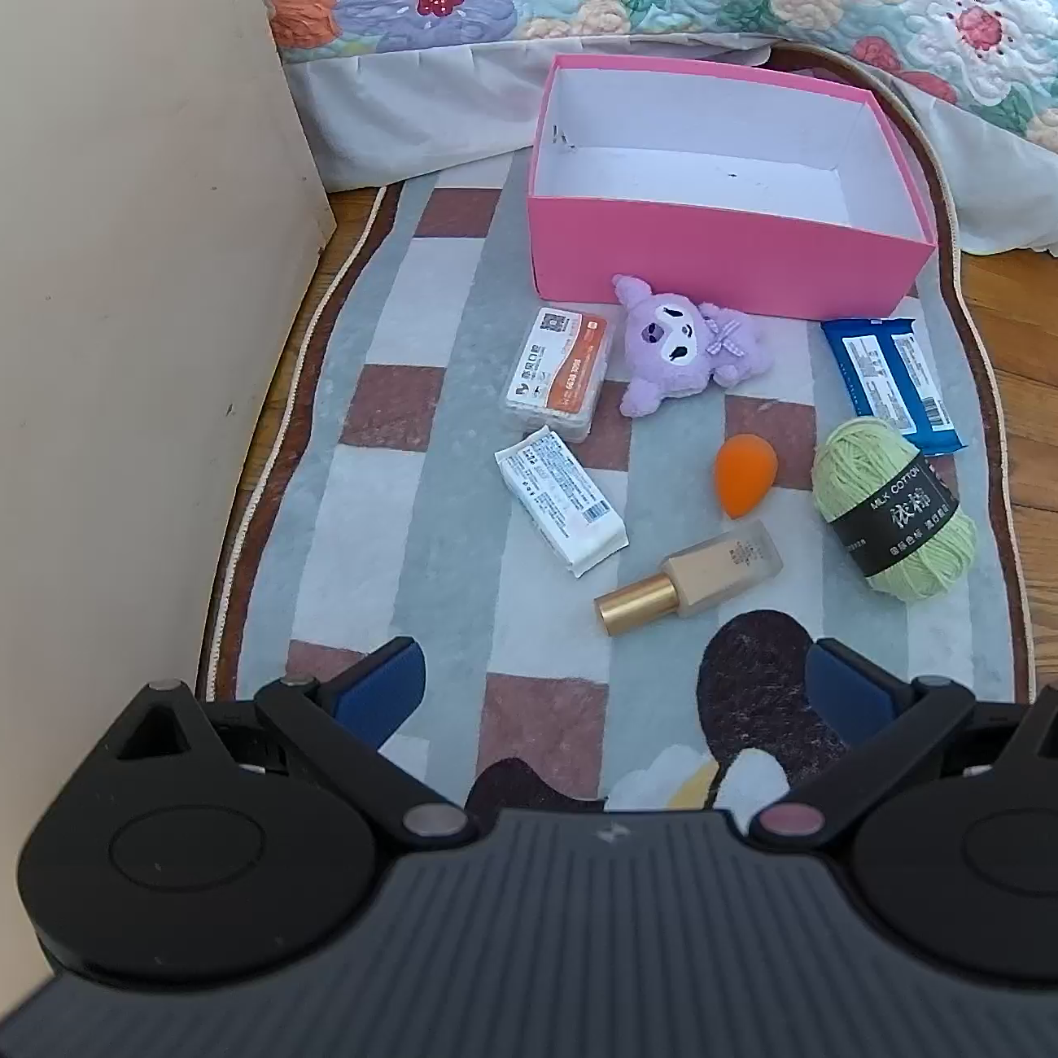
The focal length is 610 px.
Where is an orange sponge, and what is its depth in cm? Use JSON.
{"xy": [743, 474], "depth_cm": 37.0}
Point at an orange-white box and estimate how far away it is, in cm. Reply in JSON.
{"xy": [560, 375], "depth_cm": 38.6}
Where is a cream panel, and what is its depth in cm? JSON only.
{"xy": [115, 326], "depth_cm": 23.0}
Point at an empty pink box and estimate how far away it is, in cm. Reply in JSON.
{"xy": [727, 253], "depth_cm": 38.6}
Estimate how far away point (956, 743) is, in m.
0.079
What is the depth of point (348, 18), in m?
0.345
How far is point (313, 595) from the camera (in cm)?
35.4
